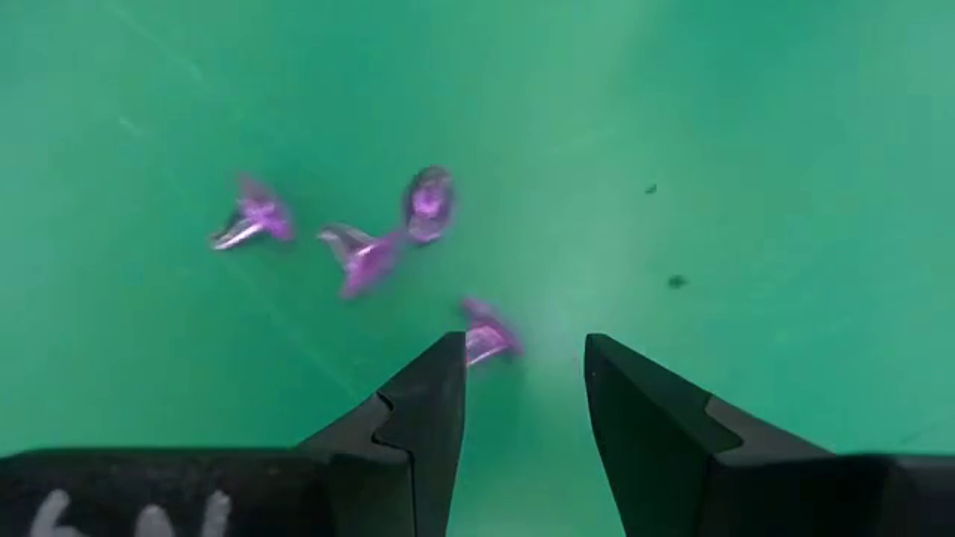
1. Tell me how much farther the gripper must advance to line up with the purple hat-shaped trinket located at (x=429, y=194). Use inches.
It's 2.1 in.
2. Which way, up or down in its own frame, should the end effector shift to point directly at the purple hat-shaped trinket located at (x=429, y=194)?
To aim directly at the purple hat-shaped trinket located at (x=429, y=194), the end effector must shift, in its own frame, up.
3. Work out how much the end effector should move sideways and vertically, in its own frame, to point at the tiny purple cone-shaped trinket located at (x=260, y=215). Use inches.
Move 3.0 in to the left and 0.8 in up.
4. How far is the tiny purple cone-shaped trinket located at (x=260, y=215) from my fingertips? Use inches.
Close to 3.6 in.
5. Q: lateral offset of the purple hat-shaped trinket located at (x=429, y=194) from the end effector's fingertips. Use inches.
That's 1.0 in to the left.
